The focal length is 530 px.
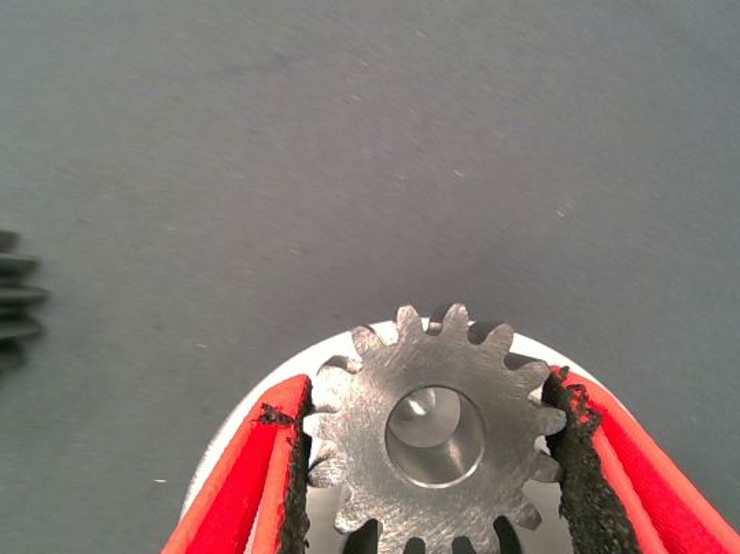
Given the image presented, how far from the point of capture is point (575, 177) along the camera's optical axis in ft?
0.494

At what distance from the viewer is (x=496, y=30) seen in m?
0.151

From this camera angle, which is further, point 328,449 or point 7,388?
point 7,388

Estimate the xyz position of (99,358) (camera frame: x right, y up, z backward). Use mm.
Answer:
(-78, -23, -154)

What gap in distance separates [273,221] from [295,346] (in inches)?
1.44

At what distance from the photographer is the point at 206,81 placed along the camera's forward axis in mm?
153

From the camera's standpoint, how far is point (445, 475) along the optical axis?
0.082 meters

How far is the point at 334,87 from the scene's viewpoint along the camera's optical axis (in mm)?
152

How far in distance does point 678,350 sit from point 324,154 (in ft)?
0.384

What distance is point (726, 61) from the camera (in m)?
0.149

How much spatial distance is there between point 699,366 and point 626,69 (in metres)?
0.089

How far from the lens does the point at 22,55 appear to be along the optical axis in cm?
15.4

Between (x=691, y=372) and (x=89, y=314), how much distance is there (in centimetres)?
17.4

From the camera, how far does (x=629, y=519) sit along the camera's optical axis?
0.064m

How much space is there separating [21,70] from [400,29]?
0.369ft

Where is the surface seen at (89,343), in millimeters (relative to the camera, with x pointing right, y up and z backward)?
(-80, -19, -154)

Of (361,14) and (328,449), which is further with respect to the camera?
(361,14)

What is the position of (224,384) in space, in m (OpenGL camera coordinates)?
(-0.041, -0.031, -0.153)

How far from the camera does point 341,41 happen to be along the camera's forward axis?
152mm

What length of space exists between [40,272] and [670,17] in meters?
0.200
